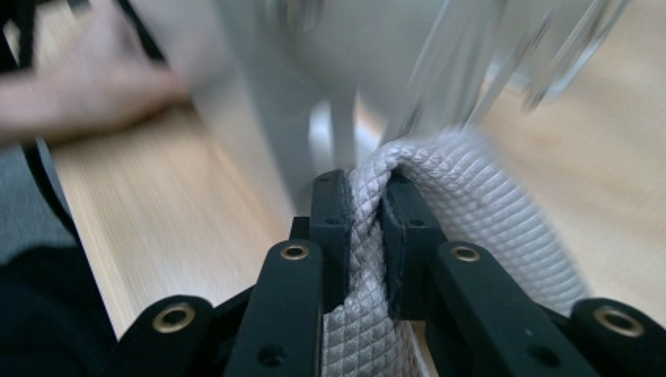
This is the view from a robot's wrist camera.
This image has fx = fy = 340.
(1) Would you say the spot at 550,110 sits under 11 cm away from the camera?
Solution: no
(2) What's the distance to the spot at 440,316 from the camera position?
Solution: Seen from the camera, the spot at 440,316 lies at a depth of 7 cm.
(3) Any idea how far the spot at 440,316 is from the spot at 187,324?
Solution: The segment joining the spot at 440,316 and the spot at 187,324 has a length of 5 cm.
